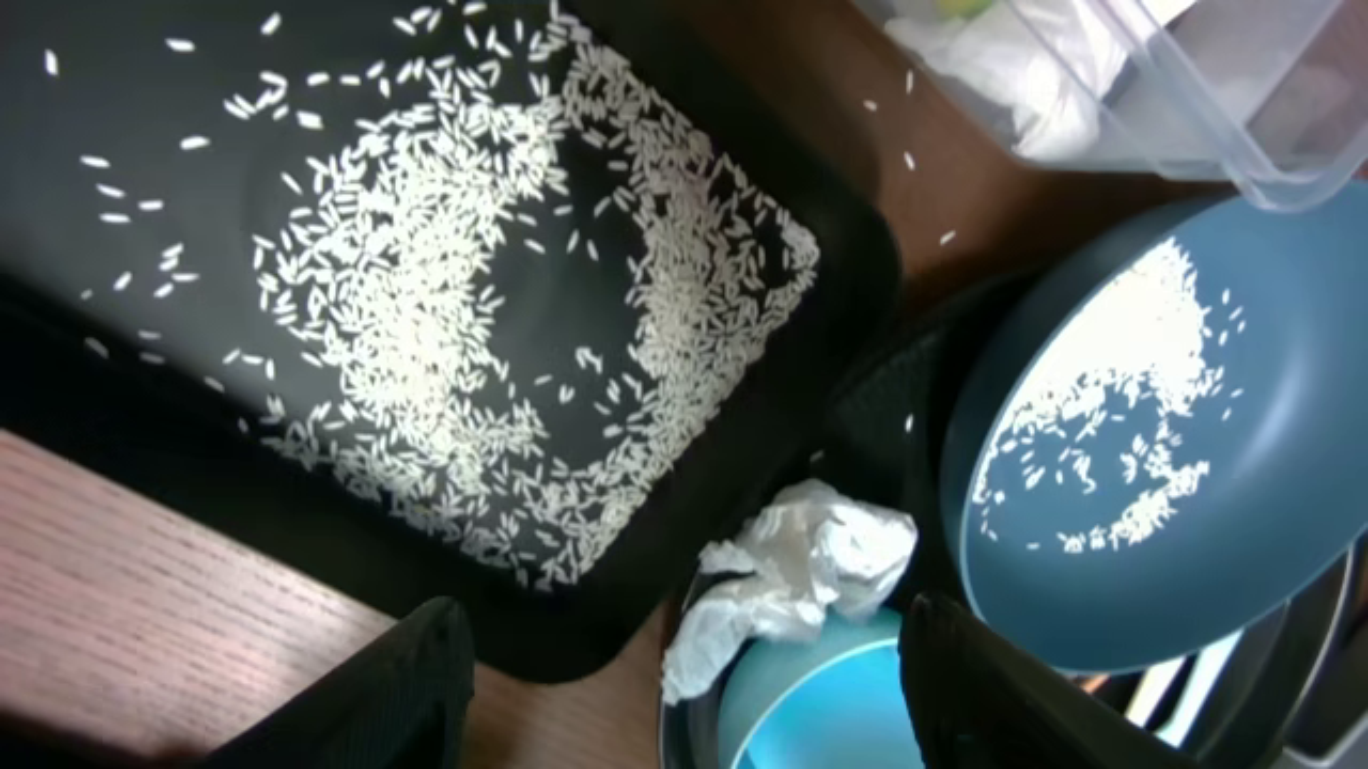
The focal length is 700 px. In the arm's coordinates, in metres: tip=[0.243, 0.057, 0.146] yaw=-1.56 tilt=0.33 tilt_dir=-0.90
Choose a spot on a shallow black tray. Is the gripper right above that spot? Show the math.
Shallow black tray: pixel (135, 419)
Spot straight below the gripper: (569, 375)
Error right in the picture: about -0.125 m
Error up in the picture: about -0.005 m
Picture right, in the arm's axes = (cos(yaw), sin(yaw)) = (cos(-1.56), sin(-1.56)) = (0.011, -1.000)
Picture up, in the arm's axes = (-sin(yaw), cos(yaw)) = (1.000, 0.011)
Move = error right * picture right + error up * picture up = -0.125 * (0.011, -1.000) + (-0.005) * (1.000, 0.011) = (-0.006, 0.125) m
Target = tip + move = (0.243, 0.057) + (-0.006, 0.125) = (0.237, 0.182) m
Length of the move = sqrt((-0.006)^2 + 0.125^2) = 0.125 m
Lined up (within 0.02 m)? 0.125 >= 0.02, so no
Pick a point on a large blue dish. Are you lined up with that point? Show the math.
Large blue dish: pixel (1108, 609)
Spot straight below the gripper: (569, 375)
Error right in the picture: about 0.230 m
Error up in the picture: about -0.112 m
Picture right, in the arm's axes = (cos(yaw), sin(yaw)) = (cos(-1.56), sin(-1.56)) = (0.011, -1.000)
Picture up, in the arm's axes = (-sin(yaw), cos(yaw)) = (1.000, 0.011)
Move = error right * picture right + error up * picture up = 0.230 * (0.011, -1.000) + (-0.112) * (1.000, 0.011) = (-0.109, -0.231) m
Target = tip + move = (0.243, 0.057) + (-0.109, -0.231) = (0.134, -0.174) m
Length of the move = sqrt((-0.109)^2 + (-0.231)^2) = 0.255 m
Lined up (within 0.02 m)? 0.255 >= 0.02, so no
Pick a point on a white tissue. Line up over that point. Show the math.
White tissue: pixel (824, 545)
Spot straight below the gripper: (569, 375)
Error right in the picture: about 0.084 m
Error up in the picture: about -0.059 m
Picture right, in the arm's axes = (cos(yaw), sin(yaw)) = (cos(-1.56), sin(-1.56)) = (0.011, -1.000)
Picture up, in the arm's axes = (-sin(yaw), cos(yaw)) = (1.000, 0.011)
Move = error right * picture right + error up * picture up = 0.084 * (0.011, -1.000) + (-0.059) * (1.000, 0.011) = (-0.058, -0.085) m
Target = tip + move = (0.243, 0.057) + (-0.058, -0.085) = (0.185, -0.028) m
Length of the move = sqrt((-0.058)^2 + (-0.085)^2) = 0.103 m
Lined up to begin with (within 0.02 m)? 0.103 >= 0.02, so no
